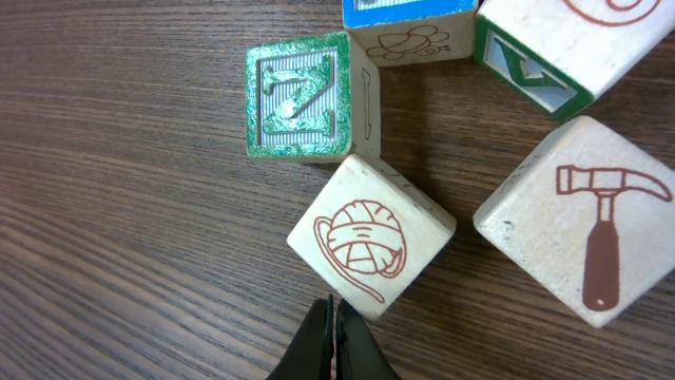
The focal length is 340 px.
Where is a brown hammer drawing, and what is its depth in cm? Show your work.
Location: (605, 181)
Endpoints: (614, 168), (614, 306)
Size in the image = 306 − 168 = 138 px
Physical size ≈ 2.6 cm
Depth = focal length × physical size ÷ size in the image = 340 × 2.6 ÷ 138 = 6.4 cm
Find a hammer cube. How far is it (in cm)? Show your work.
Location: (577, 215)
Endpoints: (540, 281), (645, 154)
Size in the image = √((645 − 540)² + (281 − 154)²) = 165 px
Physical size ≈ 3.0 cm
Depth = focal length × physical size ÷ size in the image = 340 × 3.0 ÷ 165 = 6.2 cm
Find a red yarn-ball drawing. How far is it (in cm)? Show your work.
Location: (360, 236)
Endpoints: (327, 217), (403, 268)
Size in the image = √((403 − 327)² + (268 − 217)²) = 92 px
Physical size ≈ 2.2 cm
Depth = focal length × physical size ÷ size in the image = 340 × 2.2 ÷ 92 = 8.1 cm
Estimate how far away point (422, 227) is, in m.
0.076
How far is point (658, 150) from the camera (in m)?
0.084
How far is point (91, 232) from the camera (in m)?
0.161
